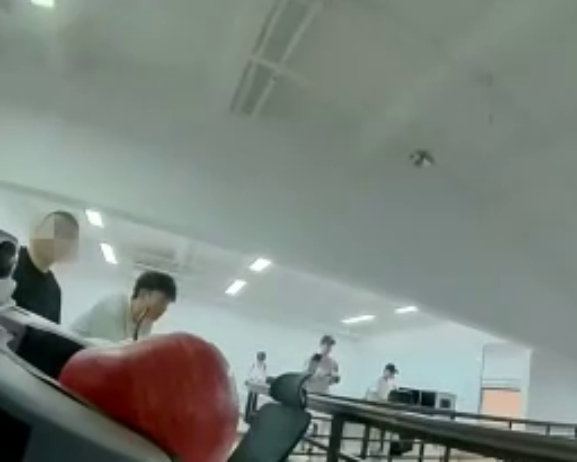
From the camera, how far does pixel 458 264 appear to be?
146.44 inches

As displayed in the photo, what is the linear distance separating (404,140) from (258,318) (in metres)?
3.583

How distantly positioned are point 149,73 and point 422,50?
230.7 cm

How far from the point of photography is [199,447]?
10.8 cm

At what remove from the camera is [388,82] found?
9.410 ft

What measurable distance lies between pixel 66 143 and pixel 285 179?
76.29 inches

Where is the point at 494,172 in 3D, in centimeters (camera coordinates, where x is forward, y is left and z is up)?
(325.4, -209.5, 71.5)

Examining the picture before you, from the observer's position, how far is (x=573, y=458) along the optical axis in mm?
442

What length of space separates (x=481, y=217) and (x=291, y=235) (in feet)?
8.063

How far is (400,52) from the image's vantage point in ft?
8.523

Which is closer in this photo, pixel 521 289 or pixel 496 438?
pixel 496 438

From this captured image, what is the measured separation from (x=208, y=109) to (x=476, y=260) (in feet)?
11.085

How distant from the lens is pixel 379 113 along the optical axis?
3199 mm

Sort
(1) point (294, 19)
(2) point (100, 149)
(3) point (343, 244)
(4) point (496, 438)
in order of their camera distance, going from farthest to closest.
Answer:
1. (3) point (343, 244)
2. (2) point (100, 149)
3. (1) point (294, 19)
4. (4) point (496, 438)

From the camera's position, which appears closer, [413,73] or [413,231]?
[413,73]

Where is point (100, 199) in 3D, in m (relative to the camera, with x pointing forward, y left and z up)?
(2.803, 1.545, 0.314)

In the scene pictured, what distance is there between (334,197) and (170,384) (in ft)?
11.144

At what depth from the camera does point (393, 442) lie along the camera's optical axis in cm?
318.3

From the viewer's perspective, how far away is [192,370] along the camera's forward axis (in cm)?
12.2

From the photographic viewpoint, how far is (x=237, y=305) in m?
5.536

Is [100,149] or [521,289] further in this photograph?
[521,289]

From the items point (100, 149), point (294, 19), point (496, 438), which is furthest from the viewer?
point (100, 149)

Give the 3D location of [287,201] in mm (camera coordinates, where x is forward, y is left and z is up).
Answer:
(3299, 12, 276)
